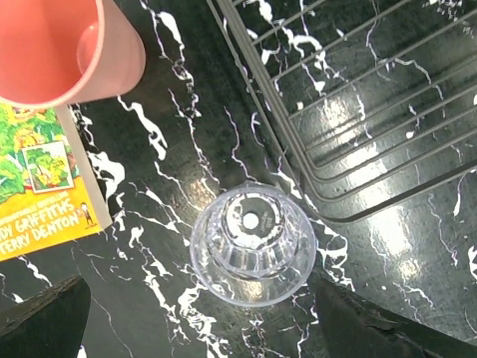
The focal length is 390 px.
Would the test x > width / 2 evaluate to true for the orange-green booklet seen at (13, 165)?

No.

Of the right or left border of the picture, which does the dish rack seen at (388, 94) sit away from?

Left.

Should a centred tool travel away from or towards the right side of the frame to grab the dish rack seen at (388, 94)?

Towards.

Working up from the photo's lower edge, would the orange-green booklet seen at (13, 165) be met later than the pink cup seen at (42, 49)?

No.

